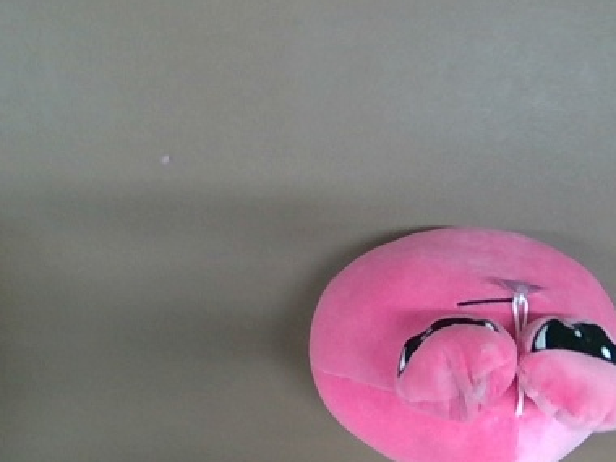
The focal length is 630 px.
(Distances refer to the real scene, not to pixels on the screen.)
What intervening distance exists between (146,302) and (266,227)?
104mm

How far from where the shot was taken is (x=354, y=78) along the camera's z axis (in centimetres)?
42.5

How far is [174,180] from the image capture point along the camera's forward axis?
1.486 ft

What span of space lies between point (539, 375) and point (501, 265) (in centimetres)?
8.4

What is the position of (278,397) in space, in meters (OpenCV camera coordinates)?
(-0.021, 0.124, 0.466)

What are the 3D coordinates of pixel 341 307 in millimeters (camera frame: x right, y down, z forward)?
(19, 43, 355)

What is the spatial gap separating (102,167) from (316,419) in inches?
9.26

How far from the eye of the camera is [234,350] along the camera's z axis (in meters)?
0.465

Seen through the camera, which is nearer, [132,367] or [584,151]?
[584,151]

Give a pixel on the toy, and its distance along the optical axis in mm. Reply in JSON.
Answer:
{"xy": [461, 360], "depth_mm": 252}

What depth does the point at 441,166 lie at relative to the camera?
0.425m

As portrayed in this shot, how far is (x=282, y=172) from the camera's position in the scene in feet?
1.448

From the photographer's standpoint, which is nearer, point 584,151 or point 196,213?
point 584,151

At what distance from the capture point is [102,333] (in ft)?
1.565

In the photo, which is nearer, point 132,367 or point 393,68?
point 393,68

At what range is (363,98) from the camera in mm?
426

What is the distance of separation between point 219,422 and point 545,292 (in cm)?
27.5

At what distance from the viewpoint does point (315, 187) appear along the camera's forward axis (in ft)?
1.442
